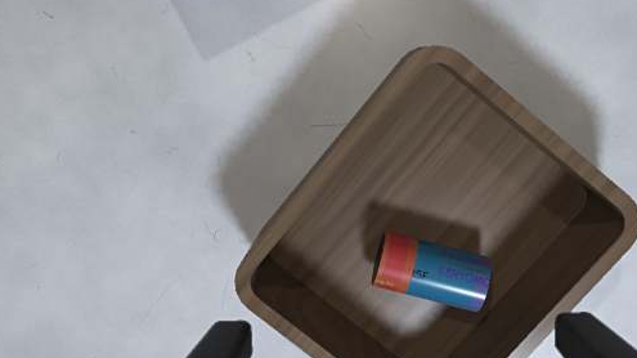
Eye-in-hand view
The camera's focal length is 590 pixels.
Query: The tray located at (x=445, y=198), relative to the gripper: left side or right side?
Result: right
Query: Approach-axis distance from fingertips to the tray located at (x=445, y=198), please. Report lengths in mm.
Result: approximately 140 mm
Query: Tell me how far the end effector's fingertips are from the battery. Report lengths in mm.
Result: approximately 121 mm
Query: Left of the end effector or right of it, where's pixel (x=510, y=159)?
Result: right
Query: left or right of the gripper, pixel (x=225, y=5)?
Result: left
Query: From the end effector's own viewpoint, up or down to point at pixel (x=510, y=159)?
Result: up
